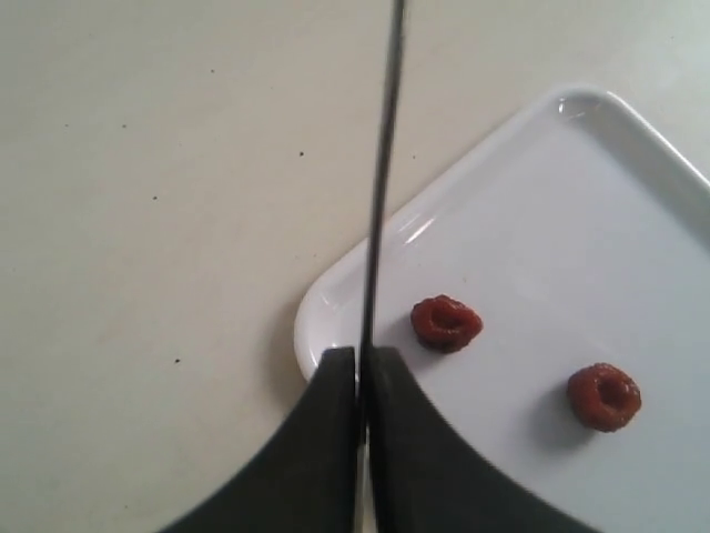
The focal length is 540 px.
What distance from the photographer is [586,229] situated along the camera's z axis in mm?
249

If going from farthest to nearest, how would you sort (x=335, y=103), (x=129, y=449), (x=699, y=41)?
(x=699, y=41) > (x=335, y=103) > (x=129, y=449)

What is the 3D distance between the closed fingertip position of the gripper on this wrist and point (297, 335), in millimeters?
102

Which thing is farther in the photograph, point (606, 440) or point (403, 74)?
point (403, 74)

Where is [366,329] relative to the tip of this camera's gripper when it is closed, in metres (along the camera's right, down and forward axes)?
(0.004, 0.004, 0.106)

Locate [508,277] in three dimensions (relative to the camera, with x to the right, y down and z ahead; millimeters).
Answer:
(68, 15, 239)

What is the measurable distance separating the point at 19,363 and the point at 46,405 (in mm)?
20

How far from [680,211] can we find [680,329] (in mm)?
55

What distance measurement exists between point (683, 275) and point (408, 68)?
158 mm

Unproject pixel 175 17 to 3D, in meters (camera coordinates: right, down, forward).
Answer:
(-0.085, -0.107, 0.263)

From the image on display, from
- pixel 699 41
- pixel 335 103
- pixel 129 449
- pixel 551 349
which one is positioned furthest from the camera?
pixel 699 41

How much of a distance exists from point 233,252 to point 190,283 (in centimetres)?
2.2

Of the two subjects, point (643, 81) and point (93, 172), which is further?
point (643, 81)

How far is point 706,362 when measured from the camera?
0.236 m

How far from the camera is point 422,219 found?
242mm

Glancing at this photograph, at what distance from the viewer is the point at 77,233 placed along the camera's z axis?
23.1 cm

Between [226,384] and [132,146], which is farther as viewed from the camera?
[132,146]

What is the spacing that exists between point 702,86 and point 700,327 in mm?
125

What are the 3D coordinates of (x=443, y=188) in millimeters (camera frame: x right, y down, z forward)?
(41, -24, 246)

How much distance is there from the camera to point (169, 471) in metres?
0.209

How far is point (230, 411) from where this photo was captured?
0.216 meters

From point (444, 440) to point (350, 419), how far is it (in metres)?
0.016

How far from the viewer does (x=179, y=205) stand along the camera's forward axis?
23.7cm

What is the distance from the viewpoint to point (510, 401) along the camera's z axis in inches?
8.83

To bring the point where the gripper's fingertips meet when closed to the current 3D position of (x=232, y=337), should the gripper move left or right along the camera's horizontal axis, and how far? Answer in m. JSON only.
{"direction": "left", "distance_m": 0.051}

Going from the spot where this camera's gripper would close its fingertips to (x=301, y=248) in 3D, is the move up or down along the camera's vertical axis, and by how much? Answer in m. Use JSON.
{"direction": "up", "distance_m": 0.029}

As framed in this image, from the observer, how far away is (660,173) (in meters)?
0.260
